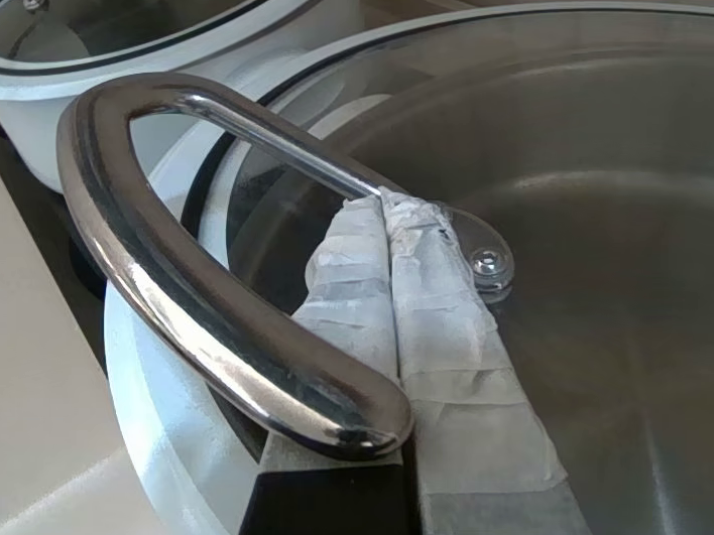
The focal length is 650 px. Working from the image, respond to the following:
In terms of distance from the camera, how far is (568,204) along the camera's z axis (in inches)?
11.79

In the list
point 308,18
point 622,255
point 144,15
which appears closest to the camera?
point 622,255

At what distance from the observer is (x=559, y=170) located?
0.302 metres

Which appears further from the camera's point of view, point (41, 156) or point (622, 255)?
point (41, 156)

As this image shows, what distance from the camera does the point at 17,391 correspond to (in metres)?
0.386

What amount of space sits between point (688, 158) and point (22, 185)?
19.99 inches

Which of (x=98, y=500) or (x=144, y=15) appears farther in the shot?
(x=144, y=15)

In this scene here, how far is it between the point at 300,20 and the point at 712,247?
0.934 feet

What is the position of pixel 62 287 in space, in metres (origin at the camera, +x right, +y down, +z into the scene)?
(-0.206, 0.014, 0.447)

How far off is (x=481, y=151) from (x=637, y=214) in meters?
0.074

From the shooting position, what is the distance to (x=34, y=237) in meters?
0.495

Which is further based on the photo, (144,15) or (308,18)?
(144,15)

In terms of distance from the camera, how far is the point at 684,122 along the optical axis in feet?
0.948

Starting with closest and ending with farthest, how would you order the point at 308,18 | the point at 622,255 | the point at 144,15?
the point at 622,255 → the point at 308,18 → the point at 144,15

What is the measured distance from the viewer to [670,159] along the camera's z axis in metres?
0.294

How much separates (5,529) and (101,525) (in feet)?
0.172

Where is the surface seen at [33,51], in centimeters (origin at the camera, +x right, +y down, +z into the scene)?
(-24.2, -16.1, 47.1)

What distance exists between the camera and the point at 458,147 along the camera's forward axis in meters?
0.290

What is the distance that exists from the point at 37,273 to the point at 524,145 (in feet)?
1.157

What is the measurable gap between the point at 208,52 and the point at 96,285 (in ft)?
0.567

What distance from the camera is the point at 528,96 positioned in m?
0.293

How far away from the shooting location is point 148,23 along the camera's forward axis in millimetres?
552

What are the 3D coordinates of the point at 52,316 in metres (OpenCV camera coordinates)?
(-0.203, 0.033, 0.427)
